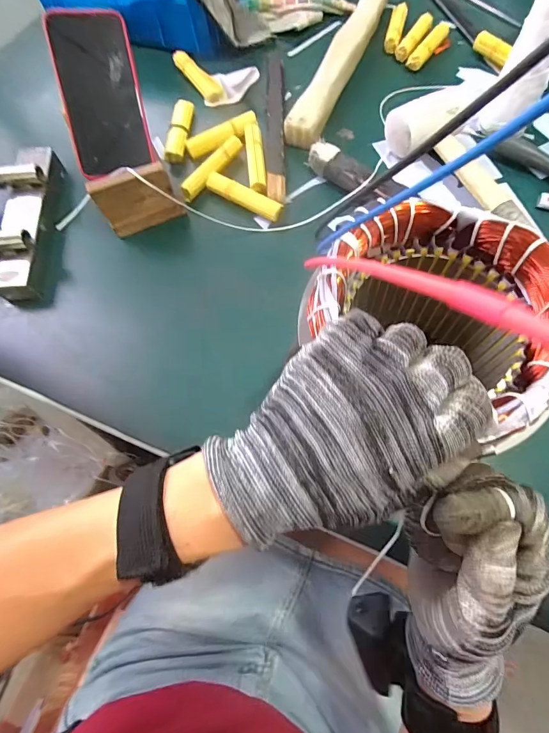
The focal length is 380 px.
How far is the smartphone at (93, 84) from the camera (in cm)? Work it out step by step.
Edges: (78, 9), (117, 170)
Real size parallel to the image plane ≈ 18.5 cm
Size in pixels = √((117 - 78)² + (170 - 9)²) = 166 px
Depth = focal length × real size / size in pixels = 380 × 18.5 / 166 = 42.3 cm
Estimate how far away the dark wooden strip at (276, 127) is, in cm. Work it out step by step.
Edges: (273, 50), (276, 201)
Real size parallel to the image plane ≈ 19.2 cm
Size in pixels = √((276 - 273)² + (201 - 50)²) = 151 px
Depth = focal length × real size / size in pixels = 380 × 19.2 / 151 = 48.3 cm
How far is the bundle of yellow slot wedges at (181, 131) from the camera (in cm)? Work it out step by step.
Edges: (186, 100), (171, 163)
Real size parallel to the image plane ≈ 8.5 cm
Size in pixels = √((186 - 171)² + (163 - 100)²) = 65 px
Depth = focal length × real size / size in pixels = 380 × 8.5 / 65 = 49.7 cm
